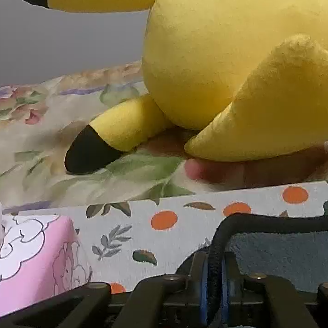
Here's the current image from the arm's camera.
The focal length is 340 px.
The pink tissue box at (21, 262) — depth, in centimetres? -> 16.5 centimeters.
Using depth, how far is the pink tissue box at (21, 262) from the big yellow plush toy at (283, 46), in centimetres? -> 21.0 centimeters.
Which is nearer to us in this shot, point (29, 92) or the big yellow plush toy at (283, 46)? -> The big yellow plush toy at (283, 46).
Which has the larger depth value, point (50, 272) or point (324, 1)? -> Point (324, 1).
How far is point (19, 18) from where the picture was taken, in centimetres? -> 130.5 centimeters.
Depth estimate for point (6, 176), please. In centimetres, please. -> 40.6 centimeters.
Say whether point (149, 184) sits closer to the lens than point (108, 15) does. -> Yes.
